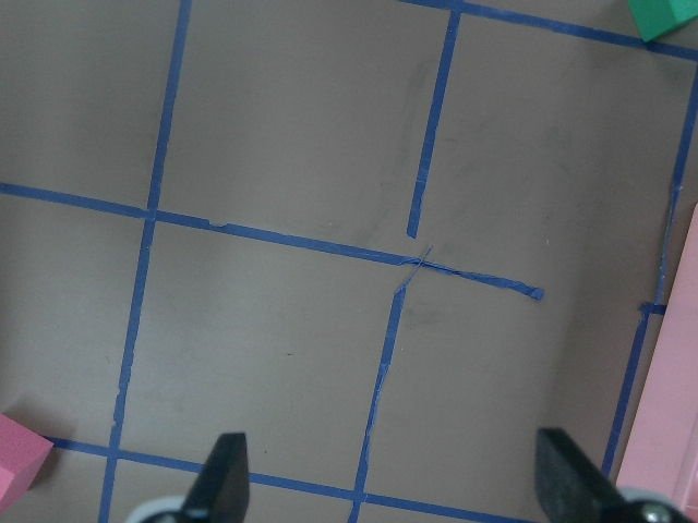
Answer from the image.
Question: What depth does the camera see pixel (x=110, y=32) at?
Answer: 45.8 centimeters

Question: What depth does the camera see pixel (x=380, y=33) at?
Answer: 45.9 centimeters

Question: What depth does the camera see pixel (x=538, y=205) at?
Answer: 47.3 centimeters

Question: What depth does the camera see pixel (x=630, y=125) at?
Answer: 46.7 centimeters

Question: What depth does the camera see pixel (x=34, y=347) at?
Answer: 48.3 centimeters

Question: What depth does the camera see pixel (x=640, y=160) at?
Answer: 47.0 centimeters

